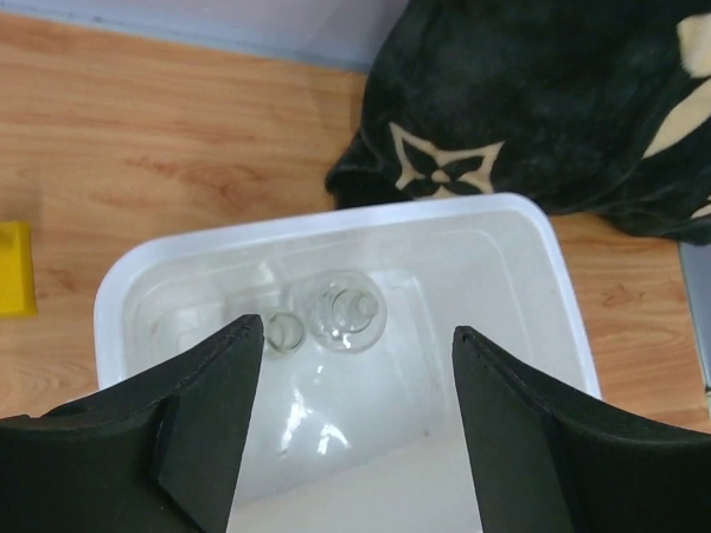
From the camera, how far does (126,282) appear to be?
24.3 centimetres

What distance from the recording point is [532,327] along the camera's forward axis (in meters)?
0.390

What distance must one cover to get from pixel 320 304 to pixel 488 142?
0.214 metres

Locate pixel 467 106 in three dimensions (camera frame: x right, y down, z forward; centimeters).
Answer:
(9.8, -14.1, 40.5)

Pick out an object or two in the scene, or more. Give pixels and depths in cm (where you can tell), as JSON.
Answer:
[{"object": "small beaker", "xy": [284, 332]}, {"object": "round flask", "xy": [344, 318], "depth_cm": 40.9}]

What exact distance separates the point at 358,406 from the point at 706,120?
0.407 m

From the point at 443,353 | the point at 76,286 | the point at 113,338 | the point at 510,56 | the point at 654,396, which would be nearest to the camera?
the point at 113,338

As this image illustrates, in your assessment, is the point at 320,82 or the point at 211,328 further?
the point at 320,82

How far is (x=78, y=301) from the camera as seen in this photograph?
0.389m

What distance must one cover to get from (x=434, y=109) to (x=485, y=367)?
366 millimetres

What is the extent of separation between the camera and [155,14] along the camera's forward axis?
45.0cm

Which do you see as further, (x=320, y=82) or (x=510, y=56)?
(x=320, y=82)

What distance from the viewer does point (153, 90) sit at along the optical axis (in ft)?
1.471

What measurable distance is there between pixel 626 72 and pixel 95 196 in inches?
17.66

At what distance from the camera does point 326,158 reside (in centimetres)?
50.7

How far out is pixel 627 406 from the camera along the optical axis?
60.7 centimetres

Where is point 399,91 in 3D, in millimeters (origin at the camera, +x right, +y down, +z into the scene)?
(43, -168, 446)

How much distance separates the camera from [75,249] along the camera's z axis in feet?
1.298
